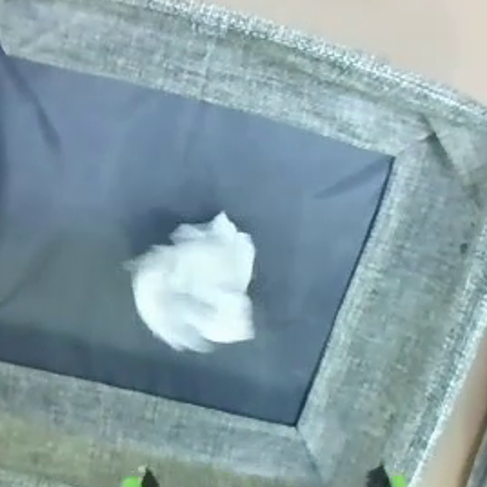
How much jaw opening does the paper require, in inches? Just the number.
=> 2.3
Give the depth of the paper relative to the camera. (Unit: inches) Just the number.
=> 11.8
